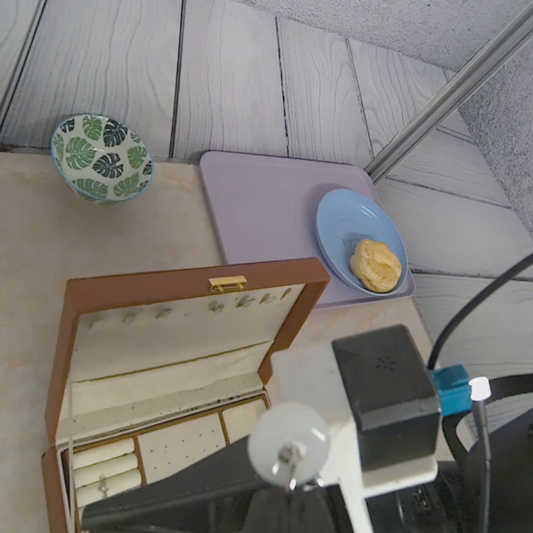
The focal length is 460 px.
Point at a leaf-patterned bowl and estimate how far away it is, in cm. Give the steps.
Position in the image: (99, 152)
Endpoints: (67, 182), (134, 132)
Apparent size = √((134 - 67)² + (182 - 132)²) = 84 px
True size ≈ 10.5 cm
Distance from the camera = focal length · true size / apparent size = 460 · 10.5 / 84 = 57.5 cm
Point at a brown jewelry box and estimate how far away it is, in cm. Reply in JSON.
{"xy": [168, 342], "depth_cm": 41.9}
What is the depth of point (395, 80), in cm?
76.9
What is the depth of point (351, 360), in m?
0.14
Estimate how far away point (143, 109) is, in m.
0.61
